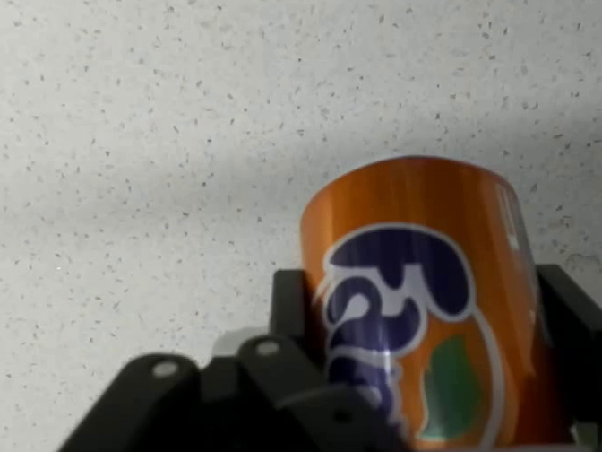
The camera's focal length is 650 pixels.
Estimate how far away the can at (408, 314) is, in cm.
14.4
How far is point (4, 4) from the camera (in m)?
0.310
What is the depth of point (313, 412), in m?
0.094
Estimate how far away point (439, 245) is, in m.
0.141
